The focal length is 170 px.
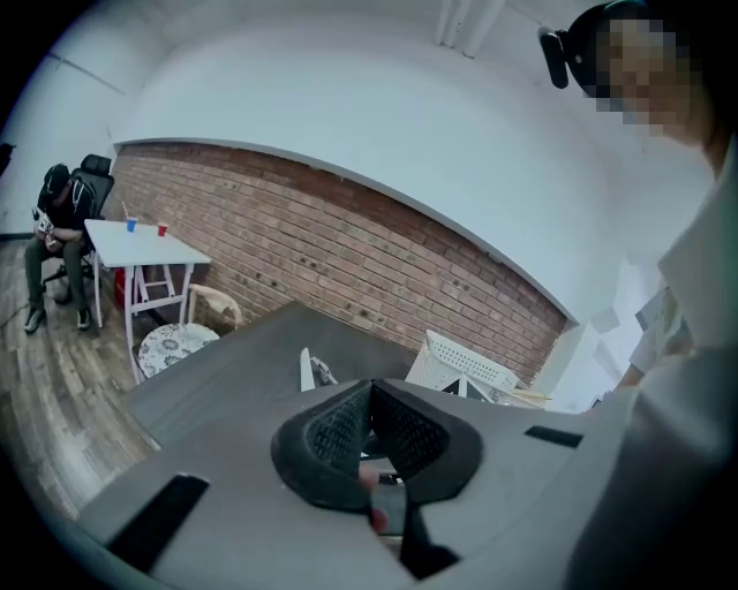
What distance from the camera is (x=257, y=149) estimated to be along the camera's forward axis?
26.76 inches

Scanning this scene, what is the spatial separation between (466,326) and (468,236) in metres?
0.51

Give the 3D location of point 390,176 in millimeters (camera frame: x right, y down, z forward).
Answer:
(90, -515, 676)

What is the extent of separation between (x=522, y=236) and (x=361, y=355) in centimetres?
100.2

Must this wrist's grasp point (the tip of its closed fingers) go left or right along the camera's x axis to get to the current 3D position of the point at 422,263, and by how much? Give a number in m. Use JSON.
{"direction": "right", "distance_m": 0.264}

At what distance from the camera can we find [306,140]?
24.99 inches

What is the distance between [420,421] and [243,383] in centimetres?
39.5

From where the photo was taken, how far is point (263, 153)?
2.453 ft

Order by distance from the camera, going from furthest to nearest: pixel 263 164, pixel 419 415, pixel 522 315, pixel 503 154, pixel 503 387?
pixel 522 315
pixel 263 164
pixel 503 154
pixel 503 387
pixel 419 415

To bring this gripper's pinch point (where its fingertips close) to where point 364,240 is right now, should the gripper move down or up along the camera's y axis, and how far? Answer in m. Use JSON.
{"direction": "up", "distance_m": 0.323}

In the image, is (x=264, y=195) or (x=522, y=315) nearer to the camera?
(x=264, y=195)

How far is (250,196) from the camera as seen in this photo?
79.1 centimetres

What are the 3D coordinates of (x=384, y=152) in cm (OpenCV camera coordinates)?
(6.6, -63.8, 65.5)

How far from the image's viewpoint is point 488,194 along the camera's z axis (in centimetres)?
68.6

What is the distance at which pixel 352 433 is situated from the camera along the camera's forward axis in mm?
77

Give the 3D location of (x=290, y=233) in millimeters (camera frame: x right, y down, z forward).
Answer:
(-414, -317, 832)

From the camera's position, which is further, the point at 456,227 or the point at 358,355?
the point at 456,227

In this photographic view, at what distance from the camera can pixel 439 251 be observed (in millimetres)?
861

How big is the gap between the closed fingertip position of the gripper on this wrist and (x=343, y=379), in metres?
0.41

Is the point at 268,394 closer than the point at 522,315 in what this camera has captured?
Yes

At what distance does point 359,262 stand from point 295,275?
1.113ft

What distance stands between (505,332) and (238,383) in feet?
4.36

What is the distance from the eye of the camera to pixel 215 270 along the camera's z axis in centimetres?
84.4

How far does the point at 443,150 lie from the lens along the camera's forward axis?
2.130 feet

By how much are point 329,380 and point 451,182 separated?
0.92 meters

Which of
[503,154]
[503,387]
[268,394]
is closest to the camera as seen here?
[268,394]

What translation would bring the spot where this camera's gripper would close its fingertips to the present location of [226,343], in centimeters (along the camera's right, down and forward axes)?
(-37.8, 7.6, 25.7)
